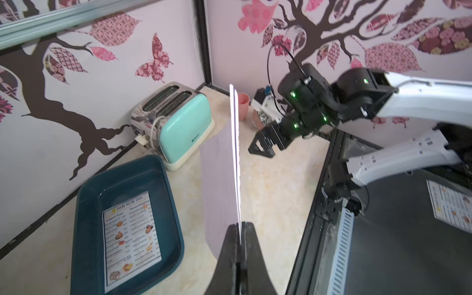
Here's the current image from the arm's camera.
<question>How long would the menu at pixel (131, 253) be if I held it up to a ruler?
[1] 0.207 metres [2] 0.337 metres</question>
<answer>1</answer>
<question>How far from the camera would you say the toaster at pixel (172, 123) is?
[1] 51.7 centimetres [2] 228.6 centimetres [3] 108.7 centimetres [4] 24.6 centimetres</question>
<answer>1</answer>
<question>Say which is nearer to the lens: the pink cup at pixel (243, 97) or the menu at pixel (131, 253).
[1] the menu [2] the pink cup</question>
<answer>1</answer>
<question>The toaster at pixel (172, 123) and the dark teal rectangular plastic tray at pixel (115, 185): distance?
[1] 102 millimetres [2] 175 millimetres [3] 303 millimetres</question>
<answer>3</answer>
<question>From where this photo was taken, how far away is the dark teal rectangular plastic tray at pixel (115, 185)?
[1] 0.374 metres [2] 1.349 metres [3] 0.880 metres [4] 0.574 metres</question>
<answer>4</answer>
